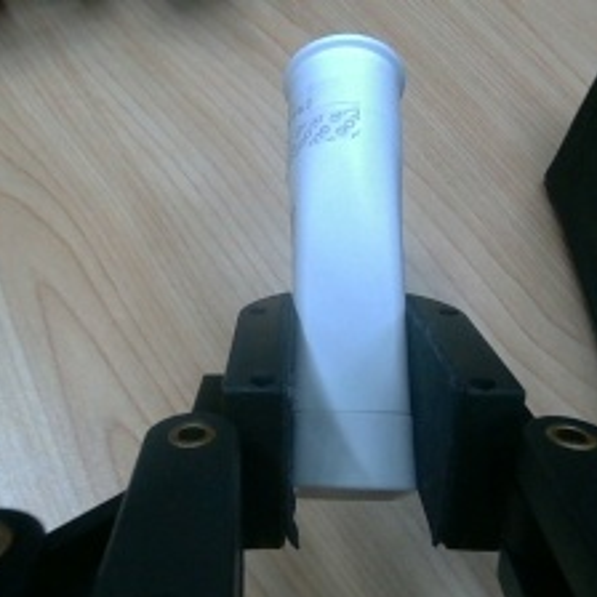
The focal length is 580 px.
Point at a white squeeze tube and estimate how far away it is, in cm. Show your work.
Location: (342, 83)
Edges: (295, 267), (401, 265)
Size in pixels = sqrt((401 - 295)^2 + (267 - 265)^2) = 106 px
Real size ≈ 2.0 cm
Distance = focal length * real size / size in pixels = 580 * 2.0 / 106 = 10.9 cm
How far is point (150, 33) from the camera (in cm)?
22.5
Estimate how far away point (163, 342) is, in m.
0.17
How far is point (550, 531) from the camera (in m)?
0.06
